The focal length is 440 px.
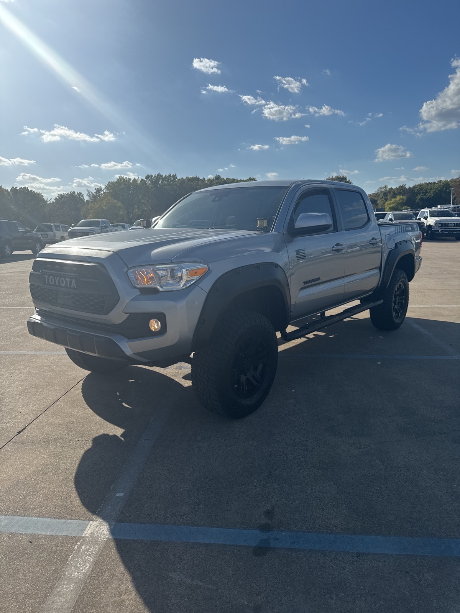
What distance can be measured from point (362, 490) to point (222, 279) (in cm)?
169

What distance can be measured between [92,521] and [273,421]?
1640 mm

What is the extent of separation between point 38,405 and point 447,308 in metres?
6.67

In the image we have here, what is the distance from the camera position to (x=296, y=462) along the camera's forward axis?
9.95 feet

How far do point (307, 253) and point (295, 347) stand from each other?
1.79 m

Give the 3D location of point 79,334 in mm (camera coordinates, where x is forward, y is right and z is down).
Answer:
(3230, -1100, 204)

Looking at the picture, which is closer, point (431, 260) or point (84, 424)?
point (84, 424)

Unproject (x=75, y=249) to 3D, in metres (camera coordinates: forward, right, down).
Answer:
(3.43, -1.21, -0.44)

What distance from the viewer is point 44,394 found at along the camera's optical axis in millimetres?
4277

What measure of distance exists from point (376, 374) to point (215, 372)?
211cm

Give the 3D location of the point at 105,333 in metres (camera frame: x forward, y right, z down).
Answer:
(3.17, -0.89, 0.19)

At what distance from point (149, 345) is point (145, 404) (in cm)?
119

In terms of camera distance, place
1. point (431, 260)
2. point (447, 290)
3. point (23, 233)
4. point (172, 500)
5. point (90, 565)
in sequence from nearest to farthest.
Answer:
point (90, 565), point (172, 500), point (447, 290), point (431, 260), point (23, 233)

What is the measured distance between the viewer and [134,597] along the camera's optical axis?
6.57 ft

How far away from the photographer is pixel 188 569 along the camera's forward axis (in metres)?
2.14

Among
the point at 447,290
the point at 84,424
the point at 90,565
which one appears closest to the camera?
the point at 90,565

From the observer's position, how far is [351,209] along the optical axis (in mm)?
5375

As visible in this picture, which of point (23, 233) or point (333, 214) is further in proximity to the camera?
point (23, 233)

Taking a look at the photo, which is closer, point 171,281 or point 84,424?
point 171,281

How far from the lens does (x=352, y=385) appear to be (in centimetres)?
431

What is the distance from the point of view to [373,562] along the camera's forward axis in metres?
2.15

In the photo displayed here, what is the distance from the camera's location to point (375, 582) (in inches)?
80.4

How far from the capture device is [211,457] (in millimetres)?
3129
